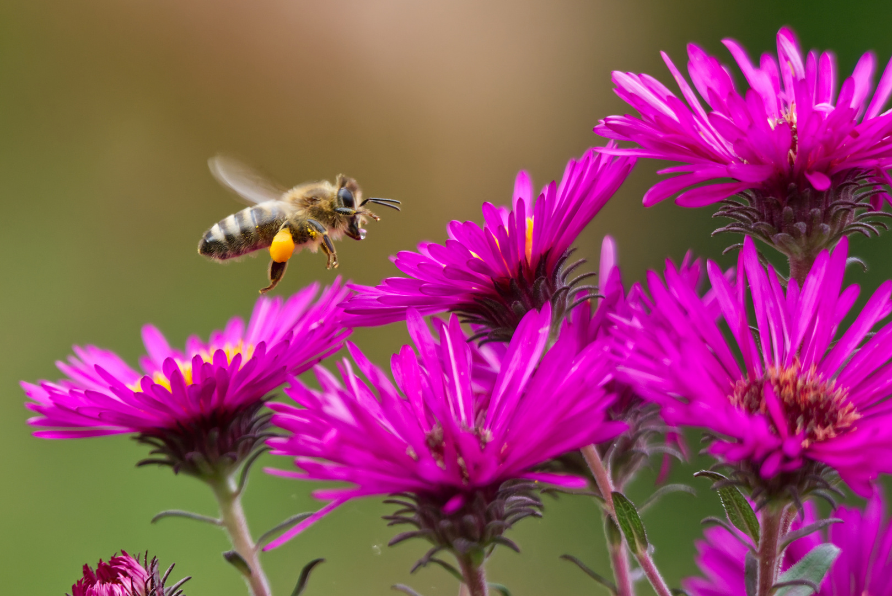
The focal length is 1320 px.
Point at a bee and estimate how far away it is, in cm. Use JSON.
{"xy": [285, 216], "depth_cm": 10.1}
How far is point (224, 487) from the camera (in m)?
0.083
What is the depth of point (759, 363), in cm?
7.4
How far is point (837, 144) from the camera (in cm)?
7.1
